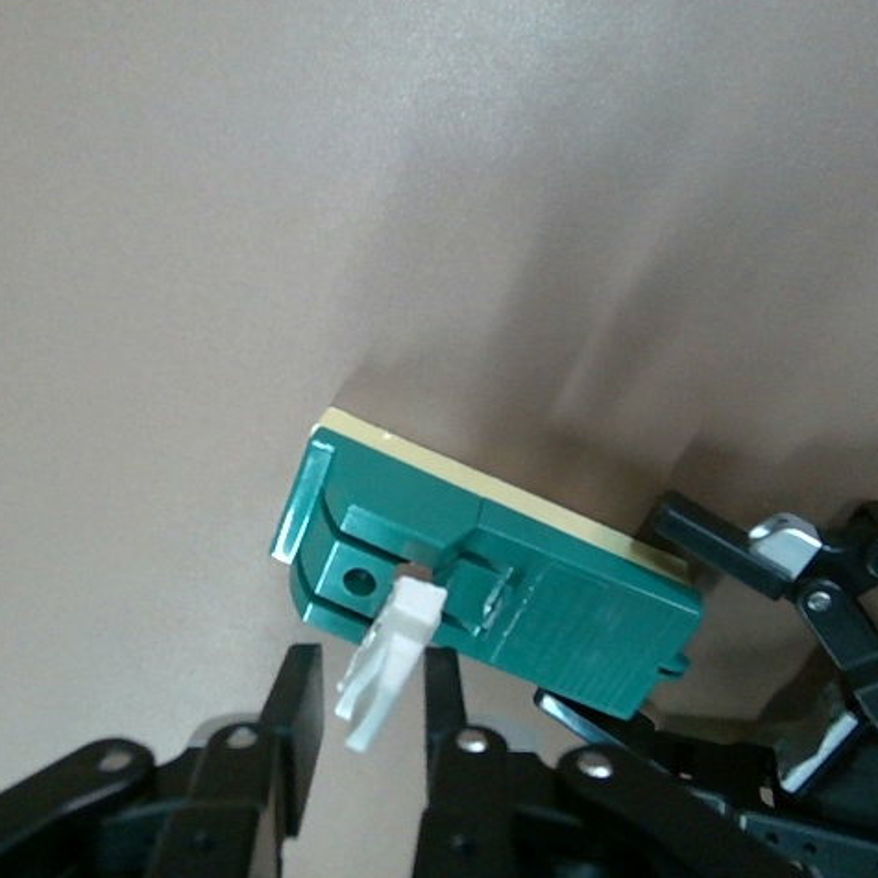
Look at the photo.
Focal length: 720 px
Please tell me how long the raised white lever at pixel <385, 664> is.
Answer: Maybe 4 cm.
